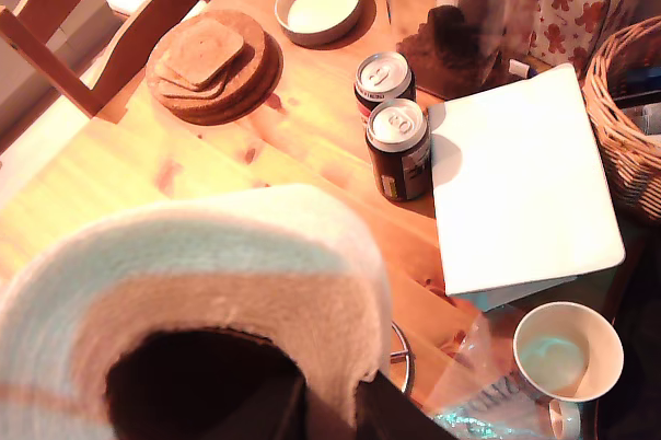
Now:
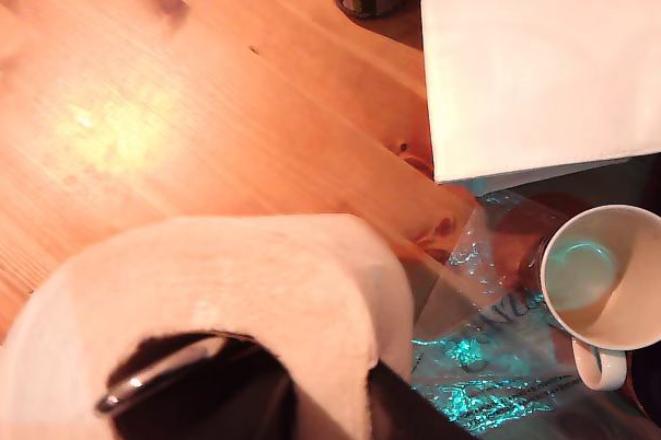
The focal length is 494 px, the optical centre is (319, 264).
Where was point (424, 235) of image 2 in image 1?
[445, 343]
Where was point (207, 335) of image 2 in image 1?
moved
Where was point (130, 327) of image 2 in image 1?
moved
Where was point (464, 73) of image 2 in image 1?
[460, 230]
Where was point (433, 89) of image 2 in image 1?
[442, 239]
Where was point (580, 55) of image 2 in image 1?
[528, 218]
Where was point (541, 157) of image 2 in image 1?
[510, 277]
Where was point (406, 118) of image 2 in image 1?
[428, 261]
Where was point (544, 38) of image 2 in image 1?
[506, 209]
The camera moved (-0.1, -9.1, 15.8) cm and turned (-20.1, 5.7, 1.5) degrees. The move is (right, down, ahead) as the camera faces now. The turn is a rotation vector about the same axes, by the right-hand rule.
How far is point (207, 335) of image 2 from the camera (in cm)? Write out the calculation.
In image 1: it moved, so can't triangulate
Depth ≈ 11.8 cm
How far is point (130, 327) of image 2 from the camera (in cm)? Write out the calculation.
In image 1: it moved, so can't triangulate
Depth ≈ 11.8 cm
